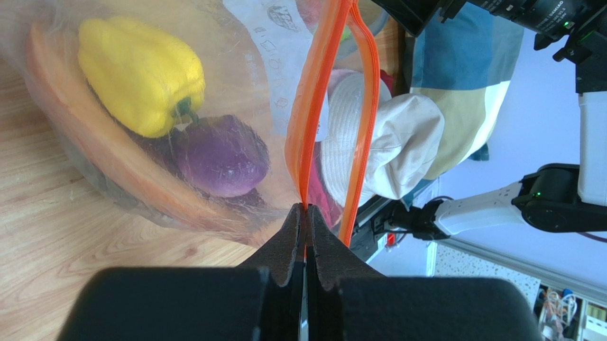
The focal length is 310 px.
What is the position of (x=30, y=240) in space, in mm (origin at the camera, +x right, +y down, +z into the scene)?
(-245, 59, 269)

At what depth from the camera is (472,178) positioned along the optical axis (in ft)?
3.074

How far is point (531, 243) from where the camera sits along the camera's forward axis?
34.67 inches

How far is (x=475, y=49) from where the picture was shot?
57.8 cm

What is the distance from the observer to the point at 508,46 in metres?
0.628

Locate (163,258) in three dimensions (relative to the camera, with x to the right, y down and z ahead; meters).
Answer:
(-0.172, 0.102, 0.364)

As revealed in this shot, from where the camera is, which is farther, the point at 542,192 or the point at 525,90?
the point at 525,90

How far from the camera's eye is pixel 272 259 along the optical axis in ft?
0.273

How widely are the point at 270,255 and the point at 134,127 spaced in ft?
0.631

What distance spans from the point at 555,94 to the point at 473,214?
1.321ft

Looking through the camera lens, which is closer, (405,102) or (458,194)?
(405,102)

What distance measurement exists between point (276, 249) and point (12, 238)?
0.298 meters

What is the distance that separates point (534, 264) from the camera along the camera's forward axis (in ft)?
2.943

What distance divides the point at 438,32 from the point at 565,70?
1.187ft

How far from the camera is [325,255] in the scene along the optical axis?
0.086m

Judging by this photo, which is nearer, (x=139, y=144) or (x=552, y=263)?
(x=139, y=144)

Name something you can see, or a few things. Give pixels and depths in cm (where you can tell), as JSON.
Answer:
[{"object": "orange zipper", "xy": [315, 99]}, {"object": "yellow pepper", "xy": [140, 74], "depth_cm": 21.0}, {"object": "long orange root", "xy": [107, 152], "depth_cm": 22.6}, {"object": "purple onion", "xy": [222, 157]}]

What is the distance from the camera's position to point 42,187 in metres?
0.267
